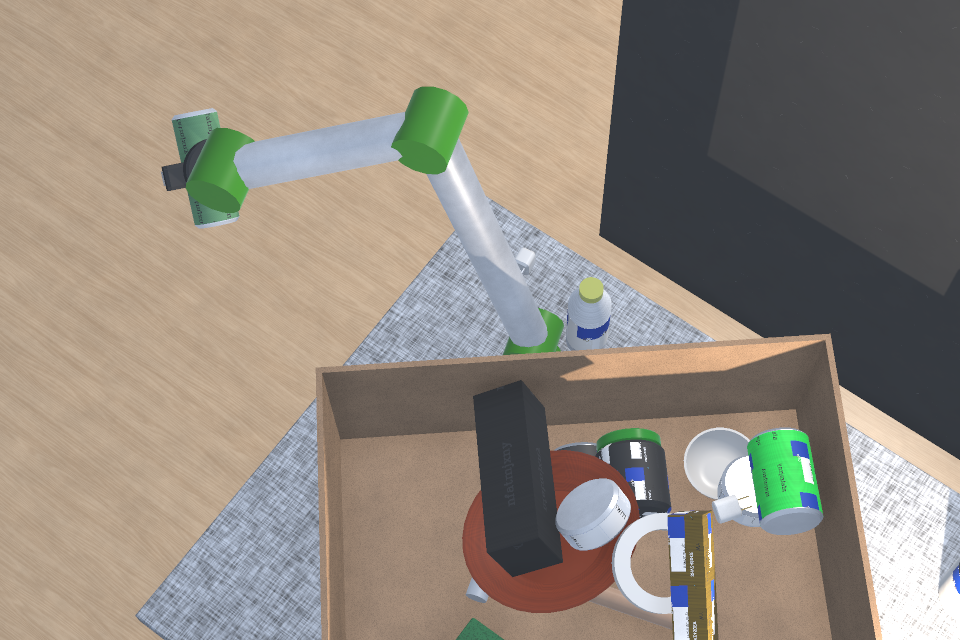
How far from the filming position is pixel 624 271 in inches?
114.40

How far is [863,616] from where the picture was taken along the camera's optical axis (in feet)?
5.820

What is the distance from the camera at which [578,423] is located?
2.066 metres

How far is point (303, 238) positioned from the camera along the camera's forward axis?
2.947m

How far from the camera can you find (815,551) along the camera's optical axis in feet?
6.528

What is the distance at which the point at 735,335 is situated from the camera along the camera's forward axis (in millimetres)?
2848

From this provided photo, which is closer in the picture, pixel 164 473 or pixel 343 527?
pixel 343 527

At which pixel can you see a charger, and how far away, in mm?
(525, 260), 2136 mm

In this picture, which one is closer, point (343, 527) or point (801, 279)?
point (343, 527)

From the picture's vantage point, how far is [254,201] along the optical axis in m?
2.982

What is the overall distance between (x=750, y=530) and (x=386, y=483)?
45.9 cm

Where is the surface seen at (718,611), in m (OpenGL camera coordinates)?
(0.290, -0.355, -1.960)

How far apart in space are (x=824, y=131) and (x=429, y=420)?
698 mm

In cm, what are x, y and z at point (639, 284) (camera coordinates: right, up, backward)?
(28.6, 6.4, -289.4)

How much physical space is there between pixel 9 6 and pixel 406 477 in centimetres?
163.1

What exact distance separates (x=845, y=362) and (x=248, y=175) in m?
1.390

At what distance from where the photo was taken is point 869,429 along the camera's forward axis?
2768mm
